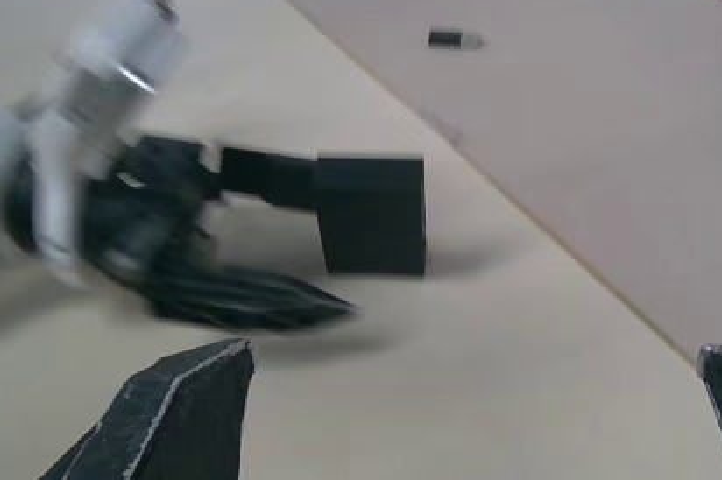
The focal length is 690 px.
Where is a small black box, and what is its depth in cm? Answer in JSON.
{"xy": [367, 198], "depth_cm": 27.0}
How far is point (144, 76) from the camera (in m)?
0.236
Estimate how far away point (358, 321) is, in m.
0.281
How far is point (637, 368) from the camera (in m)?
0.276
